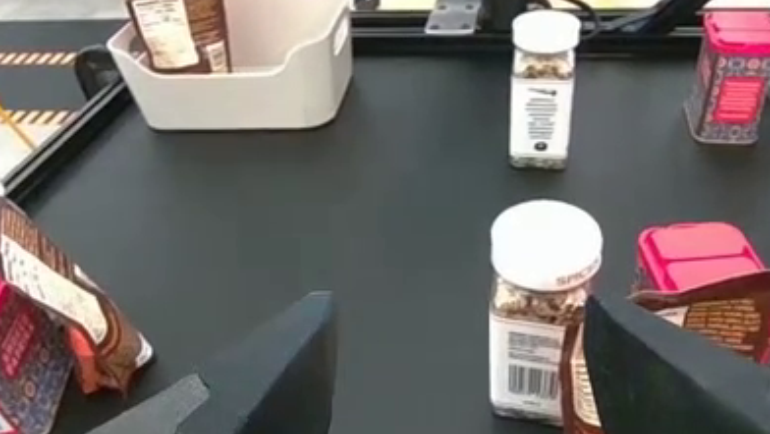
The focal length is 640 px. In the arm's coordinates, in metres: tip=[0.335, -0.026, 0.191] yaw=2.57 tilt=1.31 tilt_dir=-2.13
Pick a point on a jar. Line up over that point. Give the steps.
Jar: at (541, 311)
Going straight down, the gripper lands: below the image
Error right in the image: about 0.042 m
Error up in the image: about 0.115 m
Image right, in the arm's axes = (cos(yaw), sin(yaw)) = (cos(2.57), sin(2.57)) = (-0.841, 0.541)
Image up, in the arm's axes = (-sin(yaw), cos(yaw)) = (-0.541, -0.841)
Move = error right * image right + error up * image up = 0.042 * (-0.841, 0.541) + 0.115 * (-0.541, -0.841) = (-0.098, -0.074) m
Goal = tip + move = (0.335, -0.026) + (-0.098, -0.074) = (0.237, -0.100) m
Length of the move = sqrt((-0.098)^2 + (-0.074)^2) = 0.123 m
Already lined up (within 0.02 m)? 0.123 >= 0.02, so no
